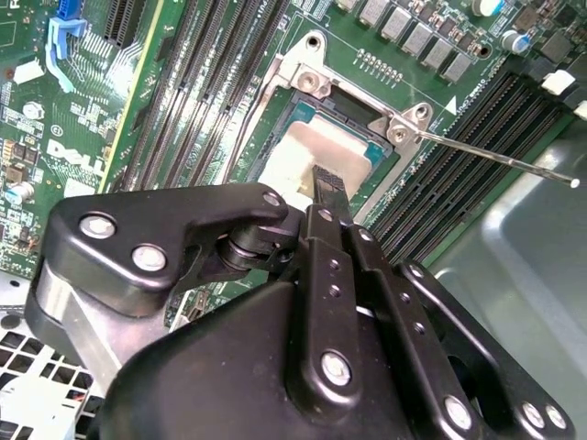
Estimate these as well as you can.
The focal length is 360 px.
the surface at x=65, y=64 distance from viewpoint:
0.147 m
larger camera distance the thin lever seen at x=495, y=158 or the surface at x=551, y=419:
The thin lever seen at x=495, y=158
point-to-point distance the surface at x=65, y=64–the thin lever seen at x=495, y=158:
0.168 m
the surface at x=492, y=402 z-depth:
0.090 m
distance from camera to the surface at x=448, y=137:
0.164 m
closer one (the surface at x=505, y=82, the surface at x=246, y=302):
The surface at x=246, y=302
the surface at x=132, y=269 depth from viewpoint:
0.066 m
